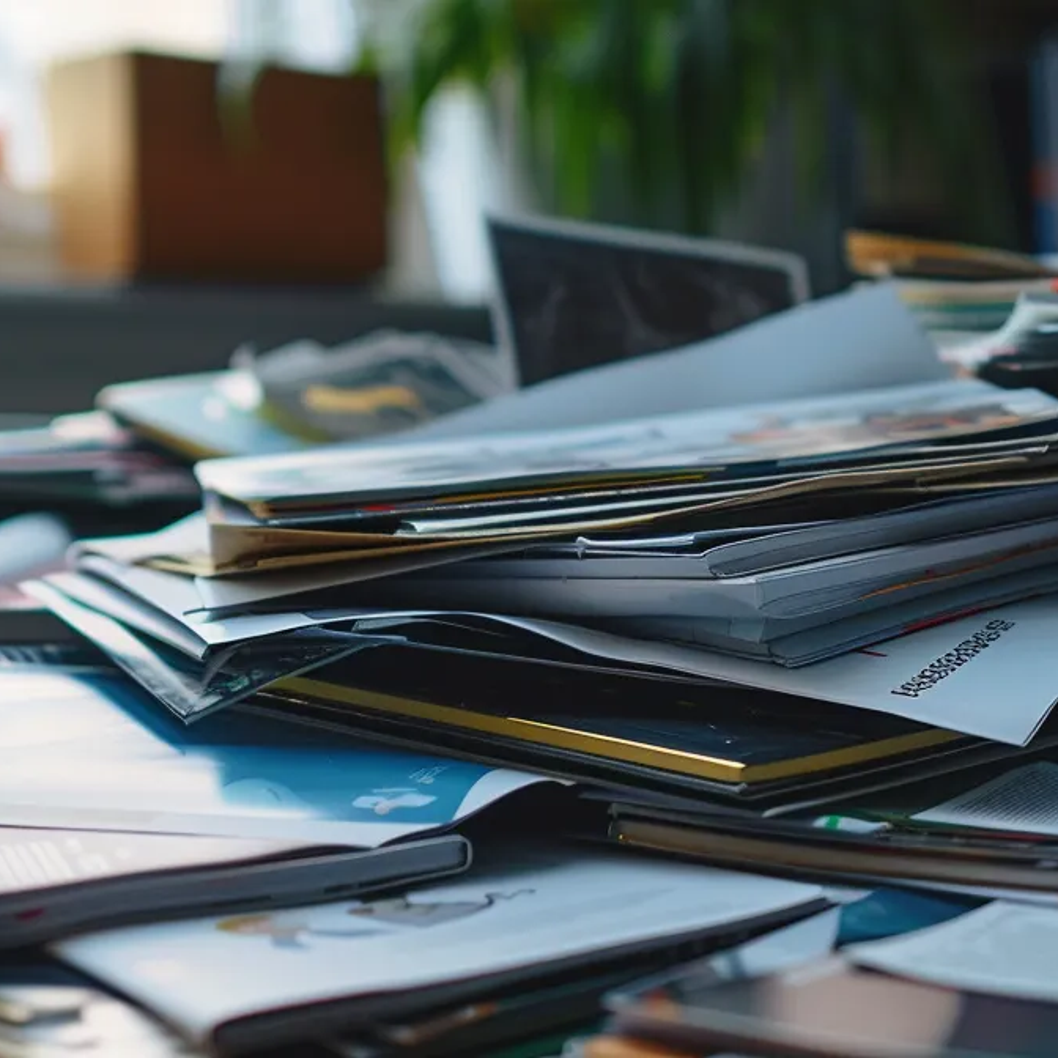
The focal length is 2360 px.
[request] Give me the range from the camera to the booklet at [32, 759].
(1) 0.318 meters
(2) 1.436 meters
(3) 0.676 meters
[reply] 3
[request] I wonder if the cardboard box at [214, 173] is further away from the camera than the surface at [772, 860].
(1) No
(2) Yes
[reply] 2
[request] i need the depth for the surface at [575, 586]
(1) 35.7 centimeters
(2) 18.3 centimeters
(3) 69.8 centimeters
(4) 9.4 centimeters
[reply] 3
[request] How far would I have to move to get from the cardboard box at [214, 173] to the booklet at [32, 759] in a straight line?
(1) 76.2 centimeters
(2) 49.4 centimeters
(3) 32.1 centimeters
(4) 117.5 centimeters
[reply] 4
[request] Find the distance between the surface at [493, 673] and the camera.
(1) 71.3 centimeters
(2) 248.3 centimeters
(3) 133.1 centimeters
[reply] 1
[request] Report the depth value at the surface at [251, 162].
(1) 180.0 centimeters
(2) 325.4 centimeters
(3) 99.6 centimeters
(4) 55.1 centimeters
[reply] 1
